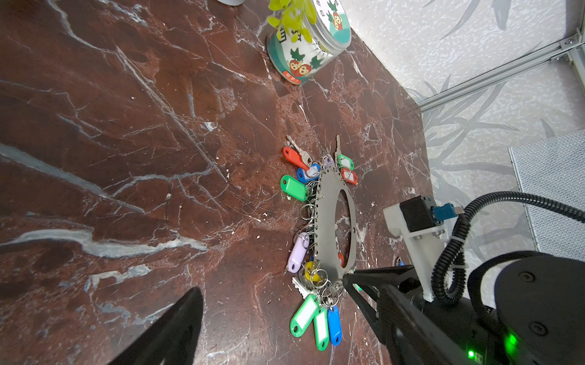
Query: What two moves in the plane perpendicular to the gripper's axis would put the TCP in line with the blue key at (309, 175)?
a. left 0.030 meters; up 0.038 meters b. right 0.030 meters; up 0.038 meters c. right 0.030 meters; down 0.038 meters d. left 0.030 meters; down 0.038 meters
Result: c
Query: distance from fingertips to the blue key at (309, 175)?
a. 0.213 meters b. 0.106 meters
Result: a
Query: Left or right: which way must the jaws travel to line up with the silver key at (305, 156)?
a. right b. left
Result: a
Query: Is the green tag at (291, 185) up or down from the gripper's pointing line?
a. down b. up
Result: a
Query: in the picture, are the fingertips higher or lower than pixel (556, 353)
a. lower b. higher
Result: b
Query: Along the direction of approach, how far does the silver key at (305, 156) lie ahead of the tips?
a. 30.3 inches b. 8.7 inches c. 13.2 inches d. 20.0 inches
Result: b
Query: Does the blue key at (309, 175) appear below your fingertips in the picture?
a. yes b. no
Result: b
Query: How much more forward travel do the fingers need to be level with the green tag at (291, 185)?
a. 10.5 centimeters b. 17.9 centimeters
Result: b
